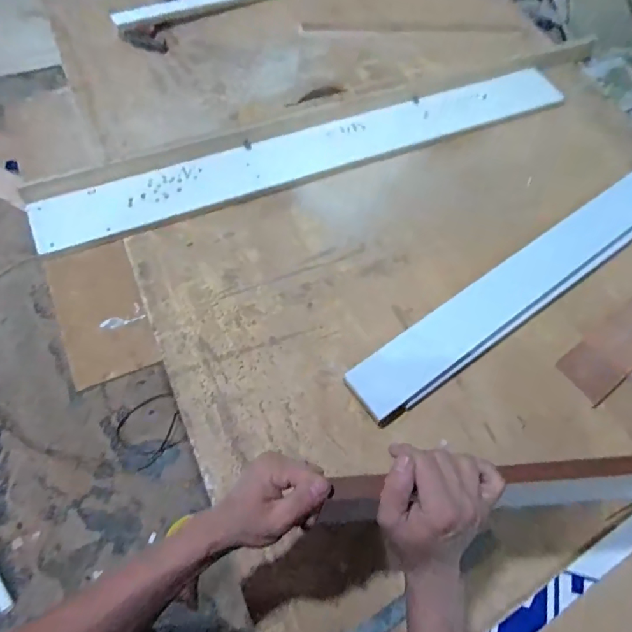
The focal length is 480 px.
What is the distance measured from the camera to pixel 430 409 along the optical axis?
79.8 cm

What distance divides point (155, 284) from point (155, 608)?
54.9 cm

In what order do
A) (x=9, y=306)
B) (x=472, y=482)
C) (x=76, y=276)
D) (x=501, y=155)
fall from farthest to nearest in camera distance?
1. (x=9, y=306)
2. (x=501, y=155)
3. (x=76, y=276)
4. (x=472, y=482)

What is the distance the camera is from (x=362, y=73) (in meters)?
1.13

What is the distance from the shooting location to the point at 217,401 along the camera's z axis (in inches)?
30.06

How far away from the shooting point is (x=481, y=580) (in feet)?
2.24

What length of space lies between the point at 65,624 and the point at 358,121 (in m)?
1.00

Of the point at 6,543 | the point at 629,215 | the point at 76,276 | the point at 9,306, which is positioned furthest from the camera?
the point at 9,306

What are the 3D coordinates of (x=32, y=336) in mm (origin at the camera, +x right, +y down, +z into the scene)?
(-977, 69, 1660)

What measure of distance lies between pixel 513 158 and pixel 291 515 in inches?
38.72

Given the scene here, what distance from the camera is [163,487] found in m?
1.48

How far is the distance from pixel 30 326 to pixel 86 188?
3.211 ft

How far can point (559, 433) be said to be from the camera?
0.78m

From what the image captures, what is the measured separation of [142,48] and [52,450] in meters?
1.20

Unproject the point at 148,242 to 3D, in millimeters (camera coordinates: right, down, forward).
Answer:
(-313, -137, 898)

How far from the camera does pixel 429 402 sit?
803 mm

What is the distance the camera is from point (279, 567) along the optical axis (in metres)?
0.65

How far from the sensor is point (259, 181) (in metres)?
0.97

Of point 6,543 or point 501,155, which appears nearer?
point 501,155

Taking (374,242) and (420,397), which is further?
(374,242)

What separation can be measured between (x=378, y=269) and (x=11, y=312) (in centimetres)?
141.2

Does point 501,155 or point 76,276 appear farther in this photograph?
point 501,155

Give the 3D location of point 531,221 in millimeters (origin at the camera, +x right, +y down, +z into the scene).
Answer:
(465, -204, 1039)
